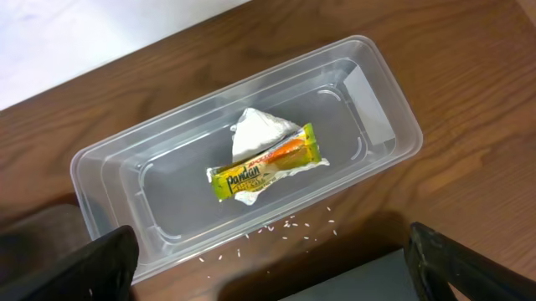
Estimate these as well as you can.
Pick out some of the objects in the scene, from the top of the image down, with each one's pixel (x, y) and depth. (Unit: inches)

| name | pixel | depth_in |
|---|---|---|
| white paper sheet | [44, 44] | 11.7 |
| white paper sheet | [377, 125] | 13.2 |
| crumpled white paper | [256, 131] | 12.3 |
| yellow candy wrapper | [255, 173] | 12.2 |
| clear plastic container | [148, 176] | 13.8 |

